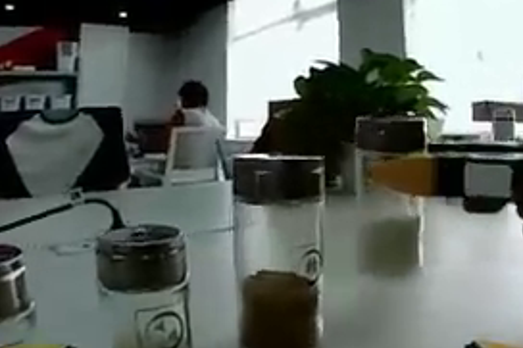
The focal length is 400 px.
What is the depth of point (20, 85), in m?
4.138
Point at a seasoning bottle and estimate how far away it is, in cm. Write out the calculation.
Pixel: (275, 189)
Endpoints: (235, 257), (322, 257)
Size in the image = 322 - 235 = 87 px
Actual size ~ 5.0 cm
Depth = focal length * actual size / size in the image = 400 * 5.0 / 87 = 23.0 cm
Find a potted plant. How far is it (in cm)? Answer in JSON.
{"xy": [387, 87], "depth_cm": 90.2}
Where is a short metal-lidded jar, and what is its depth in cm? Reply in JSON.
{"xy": [387, 243], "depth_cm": 28.6}
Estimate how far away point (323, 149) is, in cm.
101.7
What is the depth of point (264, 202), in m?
0.217
